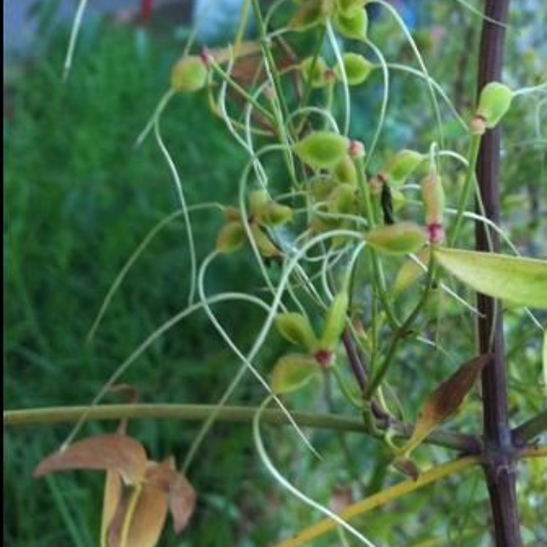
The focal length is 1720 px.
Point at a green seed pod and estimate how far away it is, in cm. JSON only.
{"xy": [398, 238], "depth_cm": 20.9}
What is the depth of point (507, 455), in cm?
25.6
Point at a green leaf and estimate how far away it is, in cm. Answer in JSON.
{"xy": [518, 279], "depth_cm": 21.5}
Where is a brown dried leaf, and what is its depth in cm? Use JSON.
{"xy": [100, 456], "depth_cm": 24.8}
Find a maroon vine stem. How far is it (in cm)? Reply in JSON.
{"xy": [492, 139], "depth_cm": 25.8}
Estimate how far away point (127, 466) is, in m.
0.250
